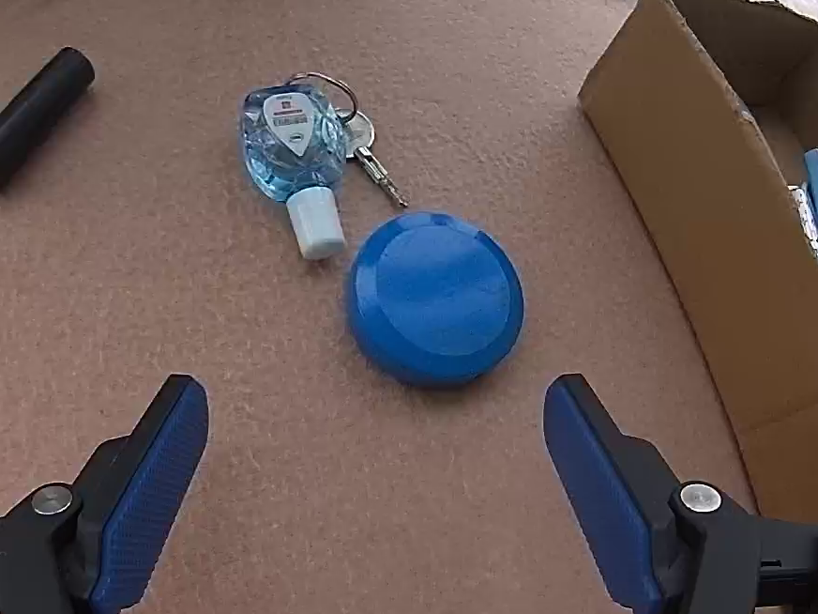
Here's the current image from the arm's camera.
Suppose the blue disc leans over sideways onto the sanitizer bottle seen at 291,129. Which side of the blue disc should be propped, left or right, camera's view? Left
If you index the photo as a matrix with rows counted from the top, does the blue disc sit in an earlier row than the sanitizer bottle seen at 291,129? No
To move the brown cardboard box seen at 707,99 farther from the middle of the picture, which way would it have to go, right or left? Right
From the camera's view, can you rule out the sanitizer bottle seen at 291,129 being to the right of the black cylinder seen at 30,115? No
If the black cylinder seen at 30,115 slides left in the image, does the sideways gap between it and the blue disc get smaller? No
